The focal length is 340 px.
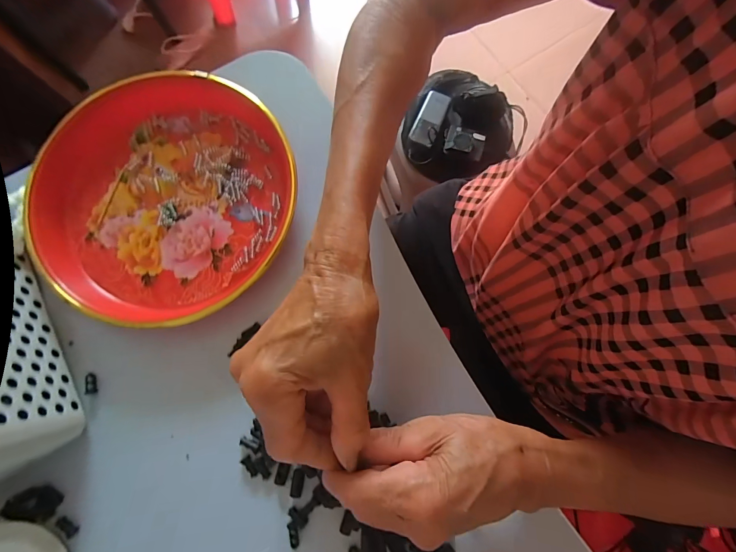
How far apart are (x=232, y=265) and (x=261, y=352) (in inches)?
5.79

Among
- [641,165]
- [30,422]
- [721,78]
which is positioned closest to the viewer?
[721,78]

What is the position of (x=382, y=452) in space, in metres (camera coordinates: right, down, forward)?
(0.009, 0.104, 0.204)

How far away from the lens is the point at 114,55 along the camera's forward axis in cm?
128.0

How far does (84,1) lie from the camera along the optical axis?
1.223 meters

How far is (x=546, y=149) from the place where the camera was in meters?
0.247

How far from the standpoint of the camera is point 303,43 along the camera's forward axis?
1.438 meters

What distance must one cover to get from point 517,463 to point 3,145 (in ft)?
5.308

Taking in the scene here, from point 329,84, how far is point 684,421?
1.685 metres

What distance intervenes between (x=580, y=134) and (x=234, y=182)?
0.885 feet

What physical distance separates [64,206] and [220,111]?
0.159 m

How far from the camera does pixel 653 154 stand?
0.551 ft

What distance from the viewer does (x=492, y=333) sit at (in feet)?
1.336

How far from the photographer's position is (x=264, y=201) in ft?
1.006

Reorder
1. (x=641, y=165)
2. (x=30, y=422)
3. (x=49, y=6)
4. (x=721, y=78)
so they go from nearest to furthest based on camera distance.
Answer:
(x=721, y=78)
(x=641, y=165)
(x=30, y=422)
(x=49, y=6)

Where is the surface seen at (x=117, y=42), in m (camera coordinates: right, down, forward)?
(-0.919, -0.859, 1.263)

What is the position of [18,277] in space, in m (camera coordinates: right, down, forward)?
(-0.283, 0.002, 0.279)

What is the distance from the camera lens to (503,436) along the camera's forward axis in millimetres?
204

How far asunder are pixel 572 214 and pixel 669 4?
0.111 meters

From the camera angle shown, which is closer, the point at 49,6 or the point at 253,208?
the point at 253,208

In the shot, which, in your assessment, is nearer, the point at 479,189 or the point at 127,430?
the point at 127,430

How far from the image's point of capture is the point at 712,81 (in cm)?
14.6

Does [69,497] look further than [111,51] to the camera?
No
